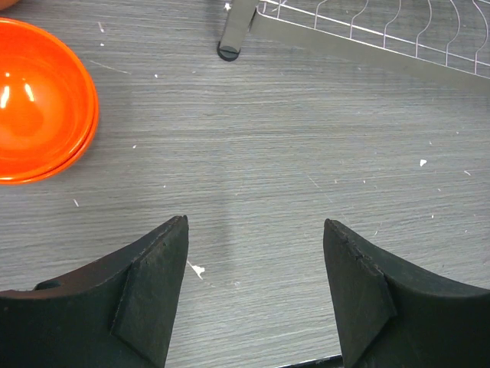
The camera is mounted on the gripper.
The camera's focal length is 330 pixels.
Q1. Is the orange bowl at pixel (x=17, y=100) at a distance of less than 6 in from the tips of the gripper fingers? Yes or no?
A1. no

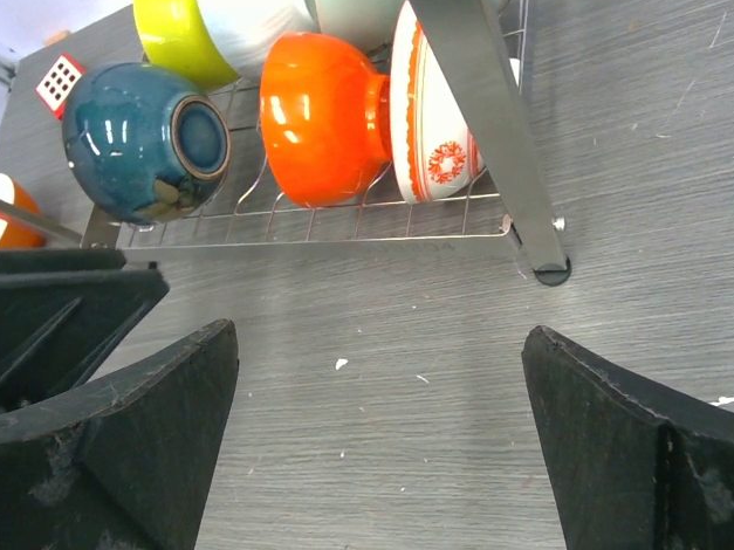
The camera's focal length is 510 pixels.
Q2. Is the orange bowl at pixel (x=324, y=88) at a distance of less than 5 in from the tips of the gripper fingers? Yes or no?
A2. no

